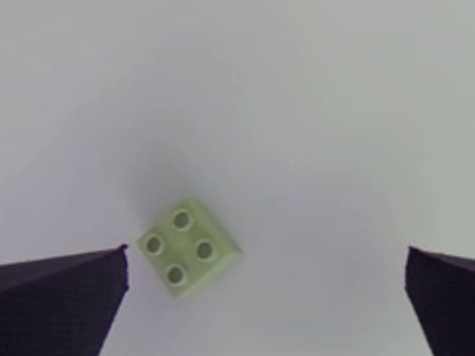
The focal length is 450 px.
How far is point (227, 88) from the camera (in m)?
0.218
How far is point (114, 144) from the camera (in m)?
0.222
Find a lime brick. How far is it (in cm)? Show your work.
Position in the image: (187, 245)
Edges: (162, 215), (210, 277)
Span in pixels = sqrt((210 - 162)^2 + (277 - 215)^2) = 78 px
Real span: about 3.4 cm
Depth = focal length * real span / span in pixels = 450 * 3.4 / 78 = 19.6 cm
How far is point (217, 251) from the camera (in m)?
0.186
